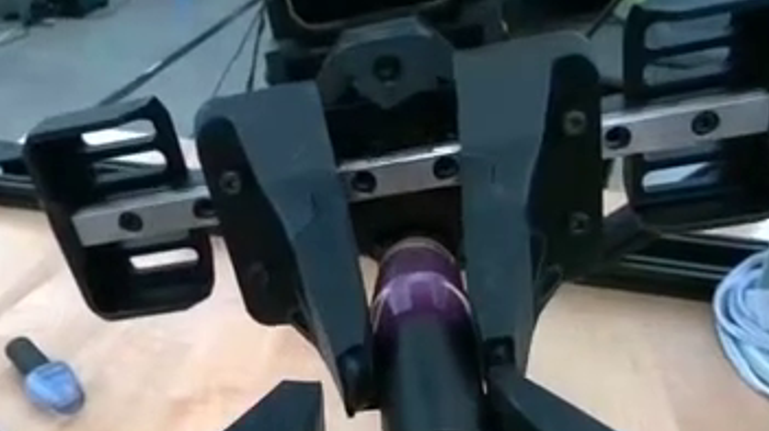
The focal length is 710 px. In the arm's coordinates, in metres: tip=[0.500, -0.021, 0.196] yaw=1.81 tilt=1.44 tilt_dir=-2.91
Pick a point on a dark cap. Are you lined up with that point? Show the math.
Dark cap: pixel (432, 427)
Where the gripper would land, going straight down: (399, 393)
Gap right in the image ~ 0.002 m
Gap up in the image ~ -0.017 m
Image right, in the arm's axes = (cos(yaw), sin(yaw)) = (cos(1.81), sin(1.81)) = (-0.237, 0.972)
Image up, in the arm's axes = (-sin(yaw), cos(yaw)) = (-0.972, -0.237)
Move = gap right * image right + gap up * image up = 0.002 * (-0.237, 0.972) + (-0.017) * (-0.972, -0.237) = (0.016, 0.006) m
Target = tip + move = (0.500, -0.021) + (0.016, 0.006) = (0.516, -0.015) m
Length of the move = sqrt(0.016**2 + 0.006**2) = 0.017 m
Lined up (within 0.02 m)? 0.017 < 0.02, so yes
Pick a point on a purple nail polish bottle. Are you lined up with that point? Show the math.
Purple nail polish bottle: pixel (410, 289)
Where the gripper would land, going straight down: (399, 393)
Gap right in the image ~ 0.003 m
Gap up in the image ~ 0.020 m
Image right, in the arm's axes = (cos(yaw), sin(yaw)) = (cos(1.81), sin(1.81)) = (-0.237, 0.972)
Image up, in the arm's axes = (-sin(yaw), cos(yaw)) = (-0.972, -0.237)
Move = gap right * image right + gap up * image up = 0.003 * (-0.237, 0.972) + 0.020 * (-0.972, -0.237) = (-0.020, -0.002) m
Target = tip + move = (0.500, -0.021) + (-0.020, -0.002) = (0.480, -0.023) m
Length of the move = sqrt((-0.020)**2 + (-0.002)**2) = 0.02010 m
Lined up (within 0.02 m)? 0.02010 >= 0.02, so no
